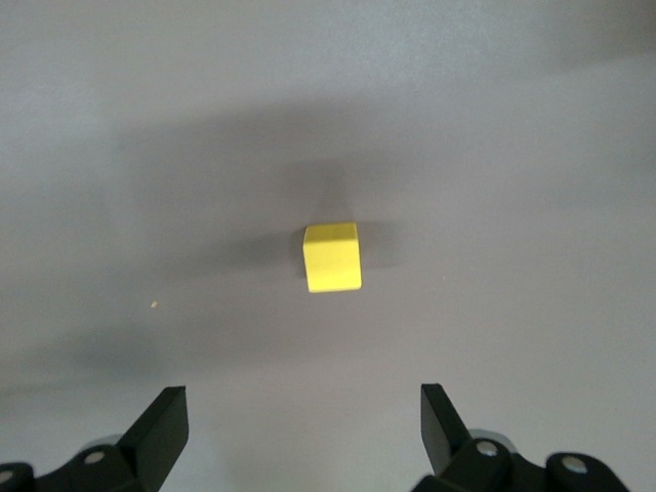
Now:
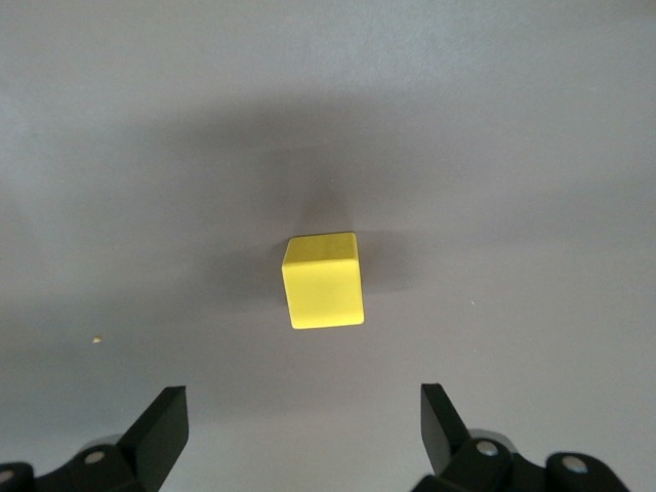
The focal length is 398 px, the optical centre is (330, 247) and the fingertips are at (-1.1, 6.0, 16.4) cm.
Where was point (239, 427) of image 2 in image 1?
[259, 374]
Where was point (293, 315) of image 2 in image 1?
[310, 282]
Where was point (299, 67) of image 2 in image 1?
[314, 75]
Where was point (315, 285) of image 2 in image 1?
[325, 258]
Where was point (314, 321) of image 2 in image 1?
[324, 286]
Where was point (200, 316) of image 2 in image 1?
[235, 284]
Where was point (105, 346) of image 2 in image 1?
[160, 309]
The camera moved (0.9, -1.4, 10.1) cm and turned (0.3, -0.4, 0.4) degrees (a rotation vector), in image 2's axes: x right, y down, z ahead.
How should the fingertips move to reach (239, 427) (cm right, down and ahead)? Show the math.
Match in image 1: (259, 374)
Lens distortion: small
With the camera's turn undone = (259, 374) rotated by (-0.3, 0.4, -0.4) degrees = (263, 377)
Shift in y = 377 - 427 = -50 px
Pixels from centre = 377 - 247 = 130 px
Depth = (focal length * move down - pixels from centre * move ahead) / shift = (398 * (-1.4) - 130 * 10.1) / (-50) = (-557.2 - 1313) / (-50) = -1870.2 / (-50) = 37.4 cm
Right of the camera: about -8.6 cm
Down from the camera: about 17.1 cm
Offset = (right, down, depth) - fingertips = (-8.6, 17.1, 37.4) - (-1.1, 6.0, 16.4) = (-7.5, 11.1, 21.0) cm
Would the fingertips close on that exact spot? no
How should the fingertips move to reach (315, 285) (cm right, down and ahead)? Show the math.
Match in image 1: (325, 258)
Lens distortion: small
With the camera's turn undone = (325, 258) rotated by (-0.3, 0.4, -0.4) degrees = (328, 260)
Shift in y = 260 - 285 = -25 px
Pixels from centre = 260 - 247 = 13 px
Depth = (focal length * move down - pixels from centre * move ahead) / shift = (398 * (-1.4) - 13 * 10.1) / (-25) = (-557.2 - 131.3) / (-25) = -688.5 / (-25) = 27.5 cm
Right of the camera = (x - centre x) * depth / focal length = (315 - 330) * 27.5 / 398 = -1.0 cm
Down from the camera = (y - centre y) * depth / focal length = (285 - 247) * 27.5 / 398 = 2.6 cm
Offset = (right, down, depth) - fingertips = (-1.0, 2.6, 27.5) - (-1.1, 6.0, 16.4) = (0.1, -3.4, 11.1) cm
Would the fingertips close on that exact spot? no
